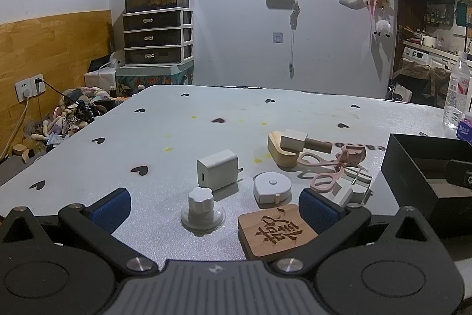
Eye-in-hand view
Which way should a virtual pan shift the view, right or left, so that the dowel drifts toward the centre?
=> right
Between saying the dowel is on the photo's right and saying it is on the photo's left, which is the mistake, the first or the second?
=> the second
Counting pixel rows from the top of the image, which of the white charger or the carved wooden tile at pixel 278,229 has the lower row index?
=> the white charger
